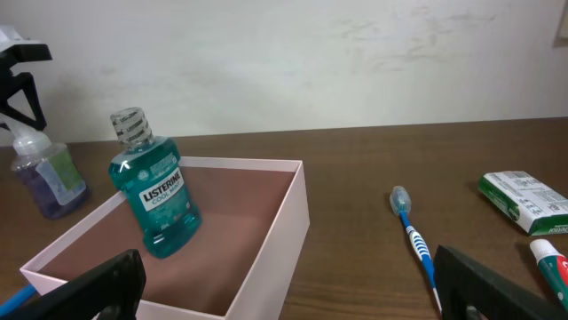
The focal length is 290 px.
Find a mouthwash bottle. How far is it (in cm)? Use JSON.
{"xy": [145, 172], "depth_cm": 29.8}
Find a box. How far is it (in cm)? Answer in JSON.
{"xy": [531, 204], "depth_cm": 30.5}
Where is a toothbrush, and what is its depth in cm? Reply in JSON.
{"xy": [399, 196], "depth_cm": 35.8}
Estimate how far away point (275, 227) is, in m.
0.244
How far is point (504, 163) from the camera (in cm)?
42.6
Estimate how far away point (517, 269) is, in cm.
27.2
